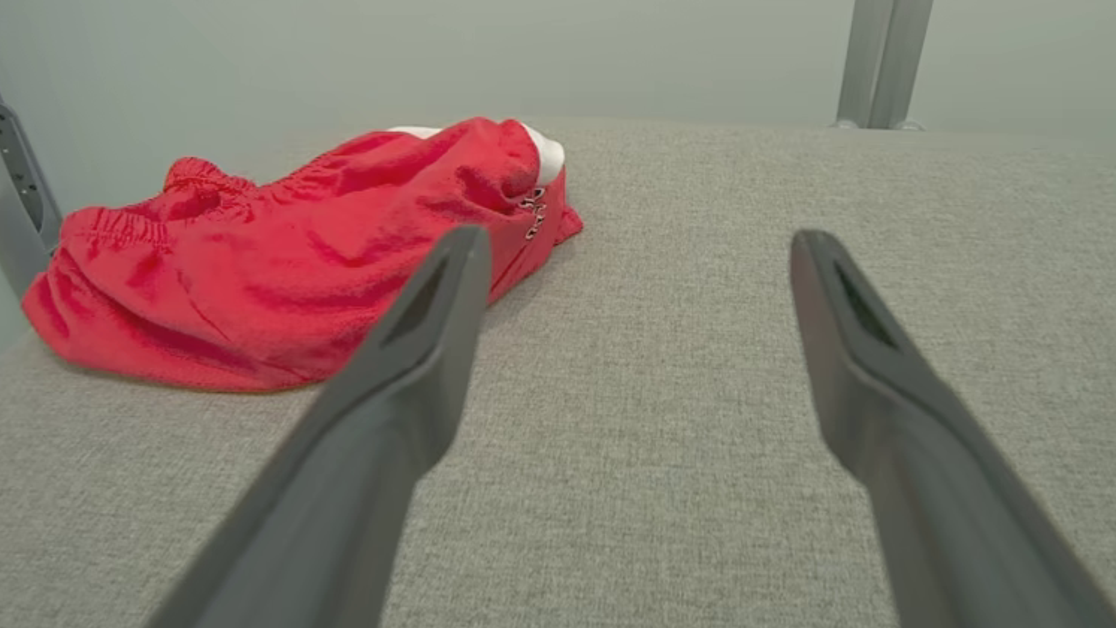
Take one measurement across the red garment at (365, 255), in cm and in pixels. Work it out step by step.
Actual size ≈ 24.8 cm
Edge pixels: (23, 303), (580, 225)
Size in the image = √((580 - 23)² + (303 - 225)²) = 562 px
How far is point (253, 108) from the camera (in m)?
0.84
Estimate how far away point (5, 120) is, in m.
0.87
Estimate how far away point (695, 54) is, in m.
0.77
